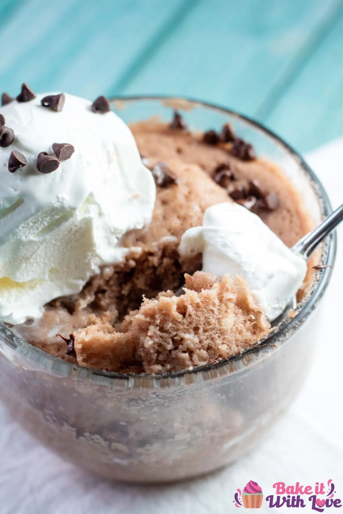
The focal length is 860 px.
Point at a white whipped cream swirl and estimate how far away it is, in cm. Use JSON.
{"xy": [247, 254], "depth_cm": 21.9}
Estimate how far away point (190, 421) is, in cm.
21.2
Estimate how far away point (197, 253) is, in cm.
23.3
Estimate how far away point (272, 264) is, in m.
0.22
